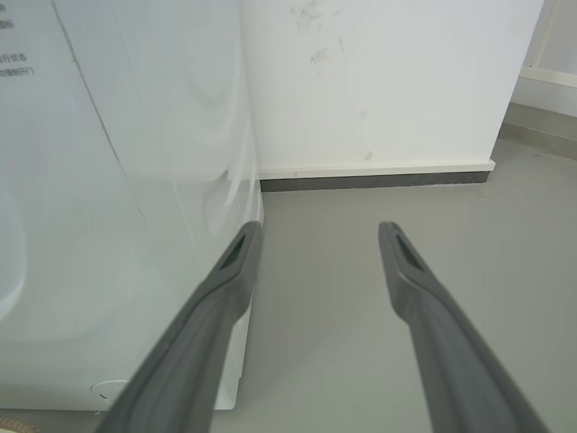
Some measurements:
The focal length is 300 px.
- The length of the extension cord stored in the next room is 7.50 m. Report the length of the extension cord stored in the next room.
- The extension cord is 7.50 m long.
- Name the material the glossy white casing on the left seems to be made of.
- Painted metal, it seems.
- Tell me the distance between the camera and the point at (100, 276).
- 244 mm from the camera.
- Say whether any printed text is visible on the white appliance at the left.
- Yes, near the top left.
- The white wall at (383, 79) — depth?
- About 715 mm.
- Is the point at (61, 189) or is the point at (472, 235) the farther one from the camera?
- I'd go with the point at (472, 235).
- Work out how far the point at (234, 122) is from the camera's viewpoint.
- The camera is 517 mm from the point at (234, 122).
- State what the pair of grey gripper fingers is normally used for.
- Gripping and picking up objects.
